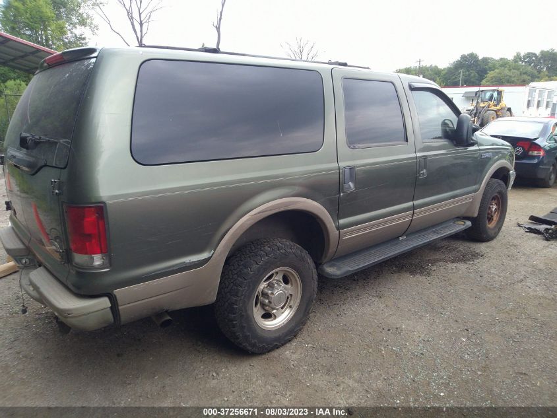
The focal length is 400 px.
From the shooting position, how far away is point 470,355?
2778 millimetres

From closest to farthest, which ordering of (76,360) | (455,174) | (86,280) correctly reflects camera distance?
(86,280), (76,360), (455,174)

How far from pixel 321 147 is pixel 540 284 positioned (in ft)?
8.91

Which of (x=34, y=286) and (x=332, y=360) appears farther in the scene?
(x=332, y=360)

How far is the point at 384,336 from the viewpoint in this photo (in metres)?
3.01

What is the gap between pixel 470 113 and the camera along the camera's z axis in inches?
832

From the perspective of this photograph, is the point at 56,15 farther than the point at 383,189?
Yes

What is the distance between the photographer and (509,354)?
279 cm

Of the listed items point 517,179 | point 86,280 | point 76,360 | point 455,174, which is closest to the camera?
point 86,280

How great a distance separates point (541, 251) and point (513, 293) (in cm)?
147

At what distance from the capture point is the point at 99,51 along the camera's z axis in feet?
6.94

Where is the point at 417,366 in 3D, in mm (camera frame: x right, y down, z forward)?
(932, 1053, 2665)

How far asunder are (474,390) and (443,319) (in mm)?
845

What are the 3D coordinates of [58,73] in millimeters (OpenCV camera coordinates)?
(-1372, -843, 2475)

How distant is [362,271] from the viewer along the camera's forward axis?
13.9 feet

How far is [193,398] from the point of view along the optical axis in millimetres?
2357

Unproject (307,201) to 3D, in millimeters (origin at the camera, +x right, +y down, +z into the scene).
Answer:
(209, -56, 2826)

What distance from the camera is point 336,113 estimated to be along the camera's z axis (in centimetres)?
306

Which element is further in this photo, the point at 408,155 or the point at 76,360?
the point at 408,155

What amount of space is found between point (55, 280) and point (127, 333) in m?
0.91

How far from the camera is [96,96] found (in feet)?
6.60

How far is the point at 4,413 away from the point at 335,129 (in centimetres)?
275

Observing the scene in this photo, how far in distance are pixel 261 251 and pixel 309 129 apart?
956mm
